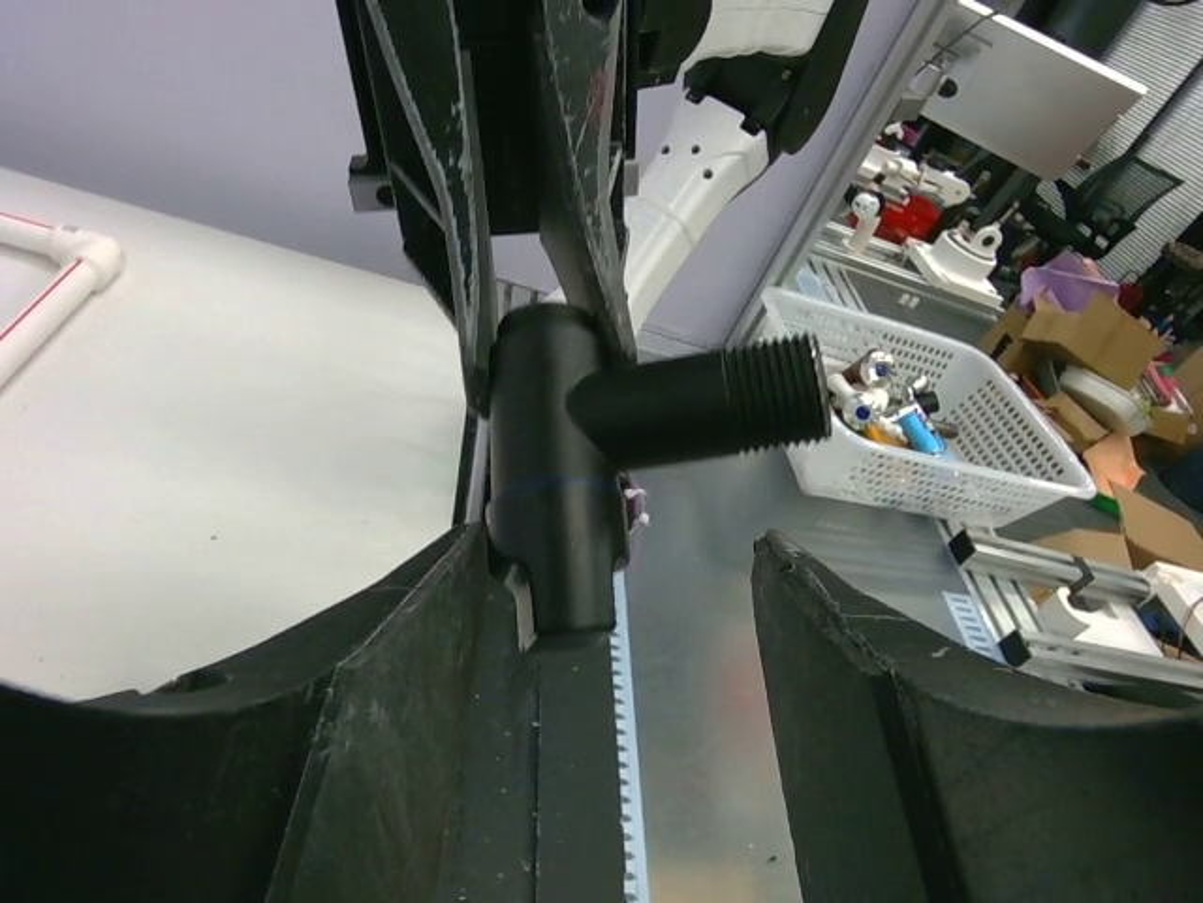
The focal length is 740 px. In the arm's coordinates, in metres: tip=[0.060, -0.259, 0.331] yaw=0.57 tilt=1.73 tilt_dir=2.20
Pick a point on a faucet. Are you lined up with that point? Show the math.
Faucet: at (561, 482)
Going straight down, the gripper lands at: (615, 547)
Gap right in the picture ≈ -0.018 m
Gap up in the picture ≈ -0.010 m, ignoring height (the point only appears above the landing spot because of the viewpoint)
Picture right, in the arm's axes = (cos(yaw), sin(yaw)) = (cos(0.57), sin(0.57)) = (0.842, 0.540)
Picture up, in the arm's axes = (-sin(yaw), cos(yaw)) = (-0.540, 0.842)
Move = gap right × picture right + gap up × picture up = -0.018 × (0.842, 0.540) + (-0.010) × (-0.540, 0.842) = (-0.010, -0.018) m
New position = tip + move = (0.060, -0.259) + (-0.010, -0.018) = (0.050, -0.277) m
Length of the move = √((-0.010)² + (-0.018)²) = 0.021 m
Lined up (within 0.02 m)? 0.021 ≥ 0.02, so no
